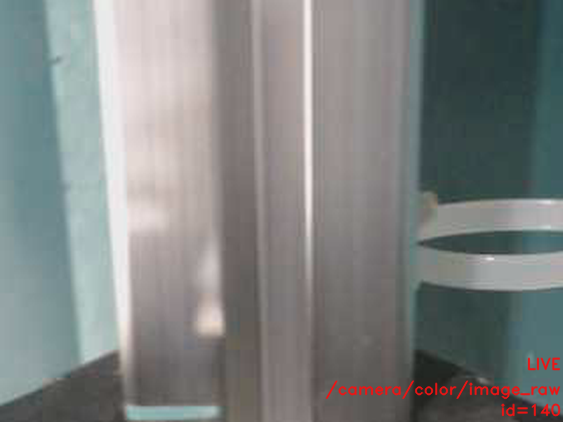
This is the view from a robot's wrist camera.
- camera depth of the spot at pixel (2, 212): 18.6 centimeters
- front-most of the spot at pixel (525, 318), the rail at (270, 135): The rail at (270, 135)
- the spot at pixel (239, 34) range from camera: 10.7 centimeters
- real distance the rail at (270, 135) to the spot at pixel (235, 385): 2.5 centimeters
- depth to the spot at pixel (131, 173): 10.8 centimeters
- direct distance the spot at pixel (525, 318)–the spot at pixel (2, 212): 8.9 centimeters
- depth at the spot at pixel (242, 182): 10.9 centimeters
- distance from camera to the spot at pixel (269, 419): 11.3 centimeters
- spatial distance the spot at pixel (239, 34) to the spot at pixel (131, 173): 1.6 centimeters
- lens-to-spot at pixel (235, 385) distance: 11.2 centimeters
